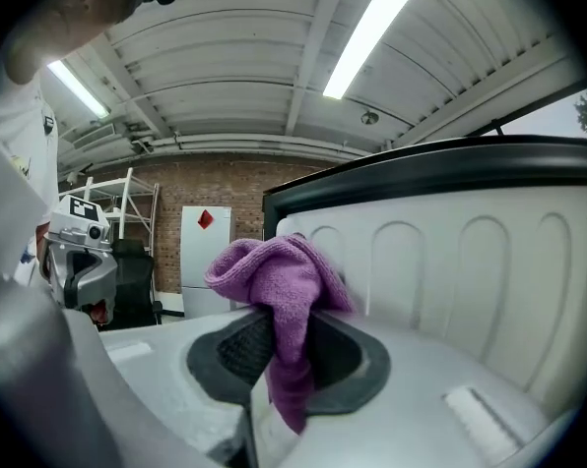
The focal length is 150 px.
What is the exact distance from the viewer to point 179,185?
1.752 m

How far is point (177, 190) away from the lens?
174.5 centimetres

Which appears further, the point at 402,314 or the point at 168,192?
the point at 168,192

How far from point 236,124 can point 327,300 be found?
2.378 meters

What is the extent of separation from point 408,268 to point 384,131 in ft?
8.399

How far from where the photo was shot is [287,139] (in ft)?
5.477

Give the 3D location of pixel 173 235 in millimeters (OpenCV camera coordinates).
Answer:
(-1660, 19, 1724)

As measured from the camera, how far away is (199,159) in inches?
71.23

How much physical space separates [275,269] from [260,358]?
0.060 metres

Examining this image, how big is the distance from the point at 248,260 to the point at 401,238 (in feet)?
0.345

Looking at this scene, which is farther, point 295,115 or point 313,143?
point 313,143

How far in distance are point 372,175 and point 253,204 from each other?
1992 mm

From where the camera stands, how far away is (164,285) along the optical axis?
166.5 centimetres

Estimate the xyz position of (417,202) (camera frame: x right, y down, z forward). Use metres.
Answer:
(0.084, -0.022, 0.083)

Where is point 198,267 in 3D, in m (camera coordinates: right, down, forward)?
(-0.906, 0.325, 1.251)

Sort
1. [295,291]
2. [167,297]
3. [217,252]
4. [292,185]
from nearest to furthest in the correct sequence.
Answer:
[295,291], [292,185], [217,252], [167,297]

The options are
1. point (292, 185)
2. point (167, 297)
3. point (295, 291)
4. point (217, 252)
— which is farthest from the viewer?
point (167, 297)

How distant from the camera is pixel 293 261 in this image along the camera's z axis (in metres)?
0.091

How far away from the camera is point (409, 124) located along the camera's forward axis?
1.467 metres

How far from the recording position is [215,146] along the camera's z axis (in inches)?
65.06

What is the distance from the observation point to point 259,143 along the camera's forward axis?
1.723 m

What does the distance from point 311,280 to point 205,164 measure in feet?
7.841

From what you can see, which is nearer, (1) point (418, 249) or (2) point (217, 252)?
(1) point (418, 249)
